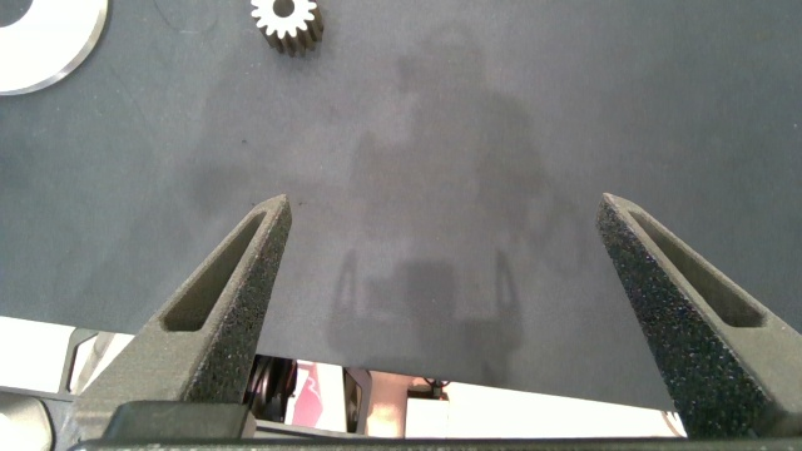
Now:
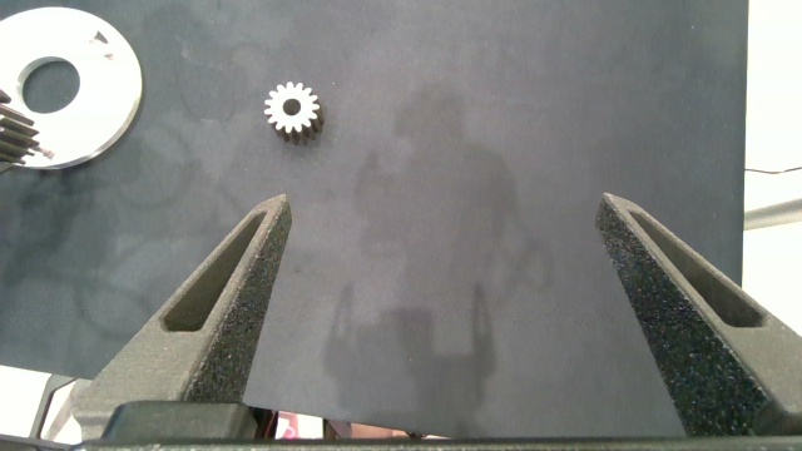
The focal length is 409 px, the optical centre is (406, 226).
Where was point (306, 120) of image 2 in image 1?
[301, 23]
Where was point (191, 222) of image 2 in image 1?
[177, 151]
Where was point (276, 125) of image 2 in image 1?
[266, 30]
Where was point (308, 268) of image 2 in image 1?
[313, 200]
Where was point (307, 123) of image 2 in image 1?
[303, 26]
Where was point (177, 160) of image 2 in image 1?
[156, 80]
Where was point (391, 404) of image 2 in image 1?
[412, 349]
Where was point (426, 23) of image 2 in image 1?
out of view
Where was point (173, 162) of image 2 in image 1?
[152, 82]
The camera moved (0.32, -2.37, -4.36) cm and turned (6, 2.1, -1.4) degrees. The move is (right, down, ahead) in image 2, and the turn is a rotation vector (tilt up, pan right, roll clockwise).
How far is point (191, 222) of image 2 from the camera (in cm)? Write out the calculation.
Match in image 1: (177, 151)
Lens distortion: small
Without the rotation = (177, 151) rotated by (-6, -2.1, 1.4) degrees = (162, 188)
Shift in y = 188 - 222 = -34 px
Pixels from centre = 188 - 226 = -38 px
Depth = (focal length × move down - pixels from centre × move ahead) / shift = (409 × (-2.37) - (-38) × (-4.36)) / (-34) = (-969.33 - 165.68) / (-34) = -1135.01 / (-34) = 33.4 cm
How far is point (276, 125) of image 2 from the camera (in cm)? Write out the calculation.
Match in image 1: (266, 30)
Lens distortion: small
Without the rotation = (266, 30) rotated by (-6, -2.1, 1.4) degrees = (260, 75)
Shift in y = 75 - 125 = -50 px
Pixels from centre = 75 - 226 = -151 px
Depth = (focal length × move down - pixels from centre × move ahead) / shift = (409 × (-2.37) - (-151) × (-4.36)) / (-50) = (-969.33 - 658.36) / (-50) = -1627.69 / (-50) = 32.6 cm
